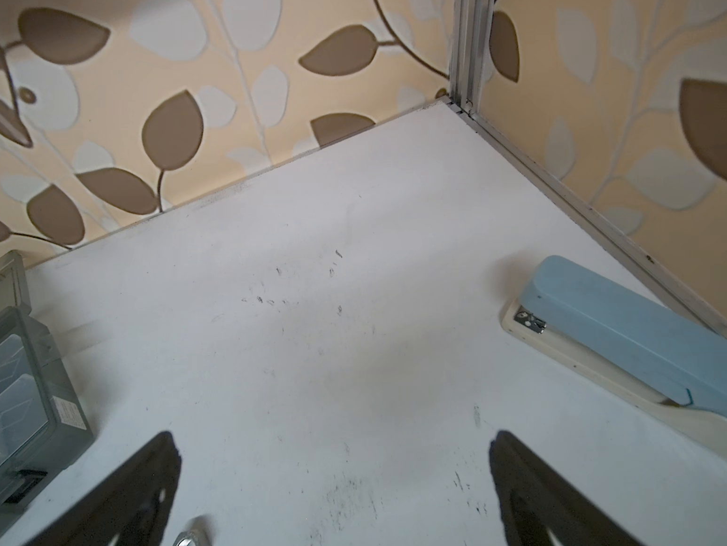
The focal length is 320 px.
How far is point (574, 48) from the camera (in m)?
0.335
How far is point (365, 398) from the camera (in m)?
0.263
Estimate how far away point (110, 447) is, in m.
0.293
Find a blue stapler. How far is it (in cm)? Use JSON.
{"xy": [662, 362], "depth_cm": 18.4}
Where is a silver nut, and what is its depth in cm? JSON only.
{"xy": [196, 538], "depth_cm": 23.0}
